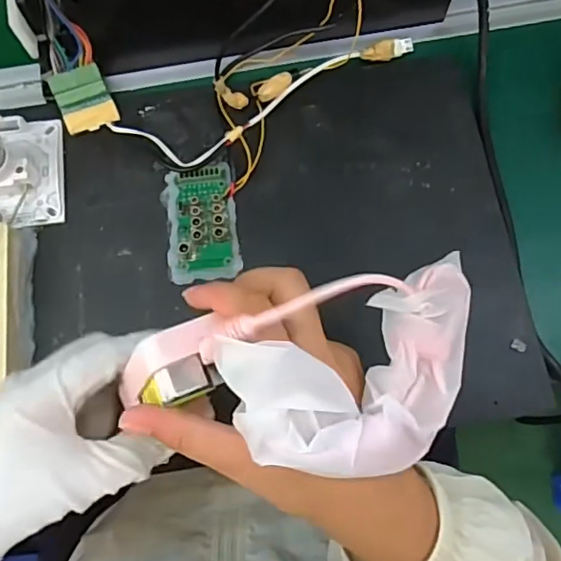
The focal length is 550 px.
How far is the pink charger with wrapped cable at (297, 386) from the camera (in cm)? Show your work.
Opposite edges: (119, 393), (471, 305)
Actual size ~ 16.5 cm
Size in pixels = sqrt((471 - 119)**2 + (393 - 305)**2) = 363 px
Depth = focal length * actual size / size in pixels = 550 * 16.5 / 363 = 25.0 cm
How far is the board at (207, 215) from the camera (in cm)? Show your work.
Opposite edges: (199, 169), (210, 279)
Actual size ~ 8.2 cm
Size in pixels = sqrt((210 - 199)**2 + (279 - 169)**2) = 111 px
Depth = focal length * actual size / size in pixels = 550 * 8.2 / 111 = 40.6 cm
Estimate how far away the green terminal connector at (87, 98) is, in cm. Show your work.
Opposite edges: (70, 69), (96, 131)
Actual size ~ 5.3 cm
Size in pixels = sqrt((96 - 70)**2 + (131 - 69)**2) = 67 px
Depth = focal length * actual size / size in pixels = 550 * 5.3 / 67 = 43.5 cm
